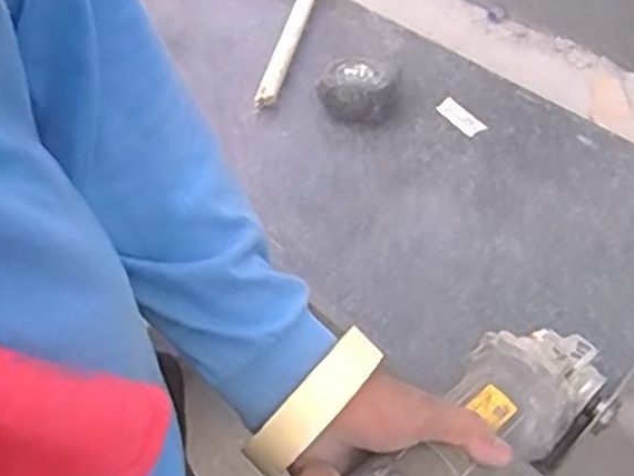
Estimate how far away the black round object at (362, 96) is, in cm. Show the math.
Edge pixels: (315, 90), (398, 90)
Physical size: about 8.8 cm
Size in the image = 398 - 315 = 83 px
Focal length: about 780 px
Depth = focal length * physical size / size in the image = 780 * 8.8 / 83 = 82.7 cm
